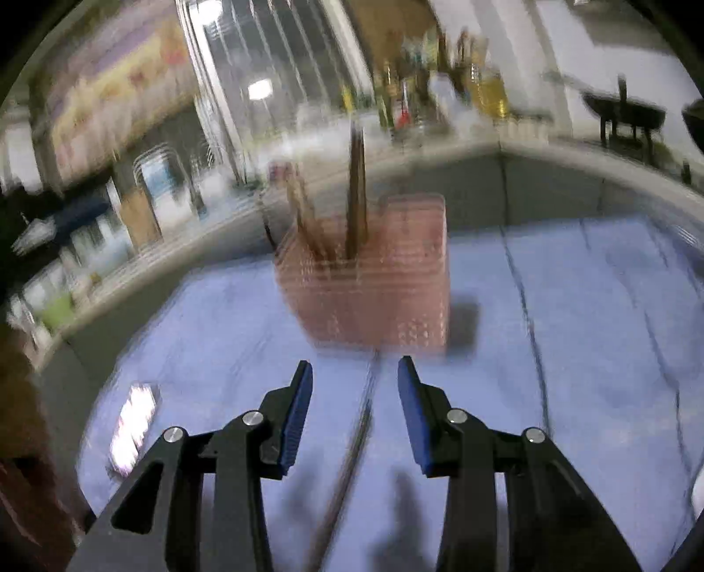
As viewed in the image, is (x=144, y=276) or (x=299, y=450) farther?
(x=144, y=276)

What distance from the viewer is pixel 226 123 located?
0.982 m

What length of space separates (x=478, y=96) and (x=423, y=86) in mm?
230

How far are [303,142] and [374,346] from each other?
1047 mm

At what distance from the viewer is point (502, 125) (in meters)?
0.692

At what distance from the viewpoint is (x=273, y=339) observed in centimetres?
33.4

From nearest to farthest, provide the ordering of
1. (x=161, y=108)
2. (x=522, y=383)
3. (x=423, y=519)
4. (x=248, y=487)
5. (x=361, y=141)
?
(x=248, y=487), (x=423, y=519), (x=522, y=383), (x=361, y=141), (x=161, y=108)

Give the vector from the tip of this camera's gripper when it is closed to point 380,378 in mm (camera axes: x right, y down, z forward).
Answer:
(25, 39, 122)

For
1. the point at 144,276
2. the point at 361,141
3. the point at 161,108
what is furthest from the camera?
the point at 161,108

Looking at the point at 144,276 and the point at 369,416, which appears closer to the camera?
the point at 369,416

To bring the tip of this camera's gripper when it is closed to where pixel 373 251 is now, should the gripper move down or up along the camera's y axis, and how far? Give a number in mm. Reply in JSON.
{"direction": "up", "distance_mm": 87}

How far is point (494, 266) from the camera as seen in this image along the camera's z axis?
331 mm

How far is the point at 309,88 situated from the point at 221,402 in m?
1.418

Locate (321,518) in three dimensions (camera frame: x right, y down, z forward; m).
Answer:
(-0.024, 0.168, 0.158)

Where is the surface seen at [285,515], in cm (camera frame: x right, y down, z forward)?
(-5.5, 17.4, 16.4)

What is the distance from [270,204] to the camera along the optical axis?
0.638 m

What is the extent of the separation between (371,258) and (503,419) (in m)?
0.201

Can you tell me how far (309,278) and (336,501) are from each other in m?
0.187

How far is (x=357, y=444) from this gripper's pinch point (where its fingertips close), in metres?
0.113

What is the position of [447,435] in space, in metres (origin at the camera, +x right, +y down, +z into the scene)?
(0.029, 0.042, 0.073)

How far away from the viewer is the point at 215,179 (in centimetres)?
100.6

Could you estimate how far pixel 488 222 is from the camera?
2.570 ft

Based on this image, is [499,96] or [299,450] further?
[499,96]

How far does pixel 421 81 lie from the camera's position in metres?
0.809

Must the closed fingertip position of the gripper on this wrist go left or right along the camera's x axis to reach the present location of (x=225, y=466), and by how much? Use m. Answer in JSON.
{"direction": "left", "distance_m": 0.035}

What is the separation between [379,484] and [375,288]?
0.511ft

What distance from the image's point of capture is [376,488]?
17.1 centimetres
